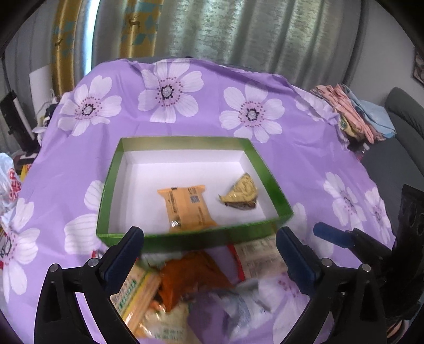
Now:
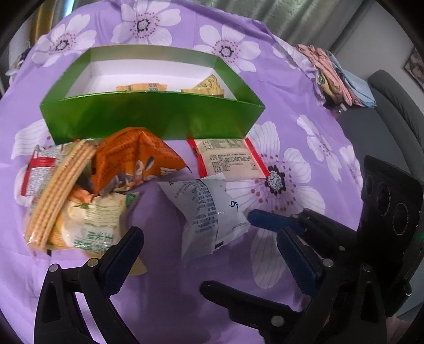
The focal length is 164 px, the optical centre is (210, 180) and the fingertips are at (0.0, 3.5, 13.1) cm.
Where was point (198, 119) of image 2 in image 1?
[237, 232]
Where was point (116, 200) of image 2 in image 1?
[181, 308]
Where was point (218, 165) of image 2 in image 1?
[253, 271]
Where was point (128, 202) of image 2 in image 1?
[190, 309]
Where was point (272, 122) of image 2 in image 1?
[301, 204]
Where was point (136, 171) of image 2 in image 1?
[194, 288]
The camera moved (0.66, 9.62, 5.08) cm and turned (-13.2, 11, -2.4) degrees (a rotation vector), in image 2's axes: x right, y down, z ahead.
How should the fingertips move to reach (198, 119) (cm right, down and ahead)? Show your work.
Match in image 1: (237, 232)
Lens distortion: too large to triangulate
Depth by eye ≈ 17.9 cm
Right of the camera ≈ -1.4 cm
Down from the camera ≈ -7.1 cm
Offset = (right, down, depth) − fingertips = (-1.4, -7.1, 17.9) − (0.0, 3.5, 13.1) = (-1.4, -10.6, 4.8) cm
Would the fingertips close on that exact spot? no
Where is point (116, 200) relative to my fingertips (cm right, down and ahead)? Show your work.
Match in image 1: (181, 308)
Lens distortion: too large to triangulate
Depth by eye ≈ 11.7 cm
Right of the camera ≈ -7.7 cm
Down from the camera ≈ 1.6 cm
Offset = (right, down, depth) − fingertips = (-7.7, 1.6, 11.7) − (0.0, 3.5, 13.1) = (-7.7, -1.9, -1.4) cm
Would the fingertips close on that exact spot? no
